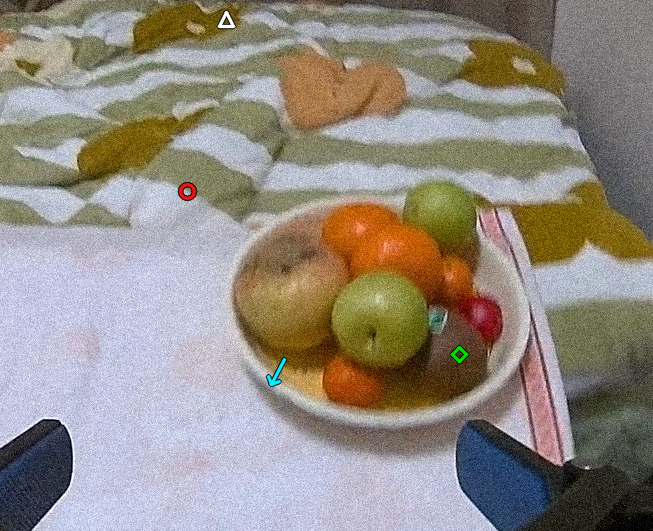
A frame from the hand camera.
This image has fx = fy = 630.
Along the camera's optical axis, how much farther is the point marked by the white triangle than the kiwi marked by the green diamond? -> About 89.8 centimetres.
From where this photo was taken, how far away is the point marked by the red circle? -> About 77.7 centimetres.
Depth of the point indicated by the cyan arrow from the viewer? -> About 35.7 centimetres.
